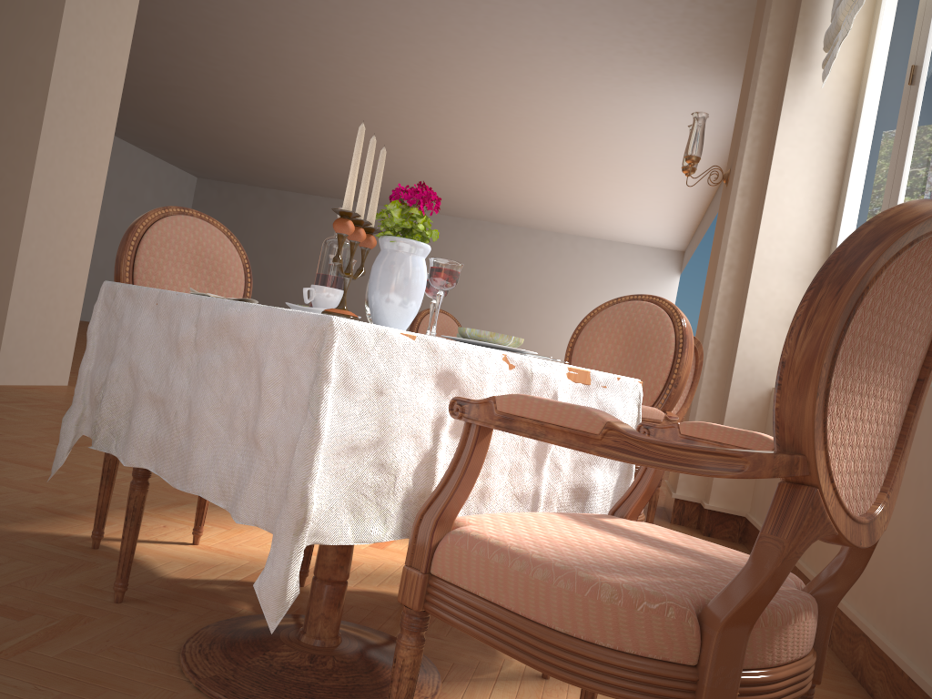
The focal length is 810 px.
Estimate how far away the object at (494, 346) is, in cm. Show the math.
Edge pixels: (441, 336), (537, 354)
Actual span: about 17.1 cm
Span in pixels = sqrt((537 - 441)^2 + (354 - 336)^2) = 98 px
Depth = focal length * actual span / span in pixels = 810 * 17.1 / 98 = 141.3 cm
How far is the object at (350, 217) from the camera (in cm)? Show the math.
Edge pixels: (364, 126), (342, 317)
Actual span: about 32.6 cm
Span in pixels = sqrt((364 - 342)^2 + (317 - 126)^2) = 192 px
Depth = focal length * actual span / span in pixels = 810 * 32.6 / 192 = 137.5 cm
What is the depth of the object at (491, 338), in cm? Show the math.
Edge pixels: (458, 331), (522, 343)
Actual span: about 11.5 cm
Span in pixels = sqrt((522 - 458)^2 + (343 - 331)^2) = 65 px
Depth = focal length * actual span / span in pixels = 810 * 11.5 / 65 = 143.3 cm
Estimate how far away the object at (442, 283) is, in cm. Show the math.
Edge pixels: (446, 259), (427, 334)
Actual span: about 13.5 cm
Span in pixels = sqrt((446 - 427)^2 + (334 - 259)^2) = 77 px
Depth = focal length * actual span / span in pixels = 810 * 13.5 / 77 = 142.0 cm
